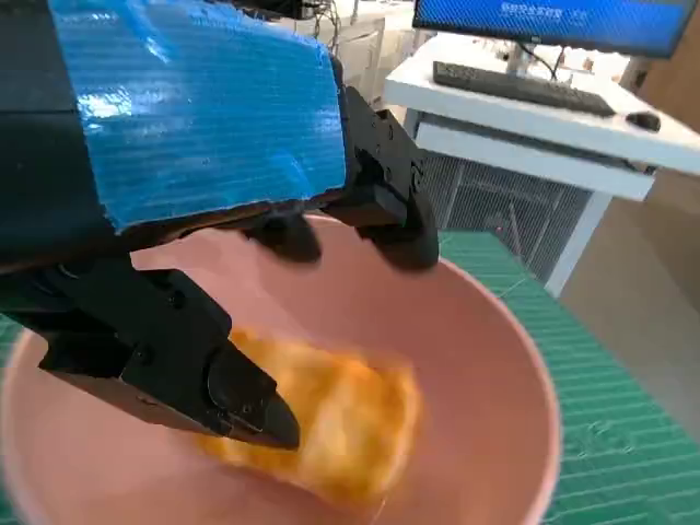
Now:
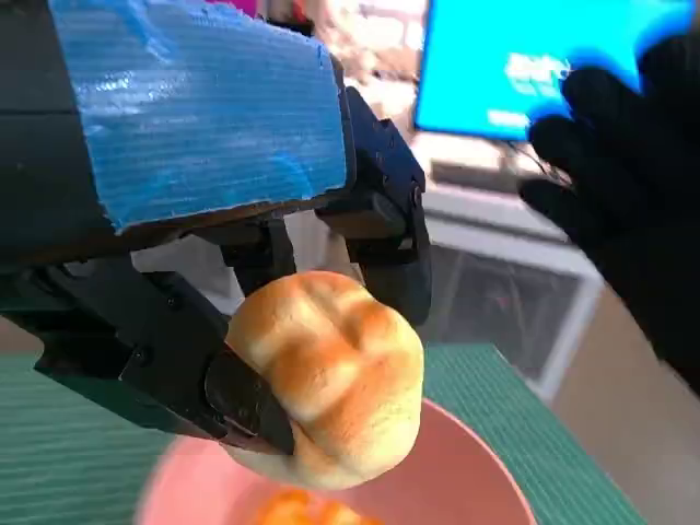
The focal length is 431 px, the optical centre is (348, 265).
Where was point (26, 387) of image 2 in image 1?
out of view
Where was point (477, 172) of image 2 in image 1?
[483, 76]
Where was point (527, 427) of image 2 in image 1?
[532, 312]
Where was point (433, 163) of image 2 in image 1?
[436, 65]
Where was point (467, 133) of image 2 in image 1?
[474, 31]
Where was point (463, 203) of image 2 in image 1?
[467, 107]
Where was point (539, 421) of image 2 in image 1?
[545, 308]
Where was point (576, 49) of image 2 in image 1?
out of view
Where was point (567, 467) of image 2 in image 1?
[574, 351]
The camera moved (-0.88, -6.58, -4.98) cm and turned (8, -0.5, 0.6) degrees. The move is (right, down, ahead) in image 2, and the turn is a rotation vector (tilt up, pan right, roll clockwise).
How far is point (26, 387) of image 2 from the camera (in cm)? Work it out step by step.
Same point in image 1: out of view, so can't triangulate
Estimated depth ≈ 37.1 cm
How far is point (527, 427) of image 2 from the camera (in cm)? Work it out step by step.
Same point in image 1: (532, 312)
Lens distortion: small
Corrected for the turn = (532, 312) rotated by (-8, 0.5, -0.6) degrees = (542, 373)
Disparity in y = 373 - 427 = -54 px
Pixels from centre = 373 - 265 = 108 px
Depth = (focal length · move down - pixels from centre · move ahead) / disparity = (431 · (-6.58) - 108 · (-4.98)) / (-54) = (-2835.98 - (-537.84)) / (-54) = -2298.14 / (-54) = 42.6 cm
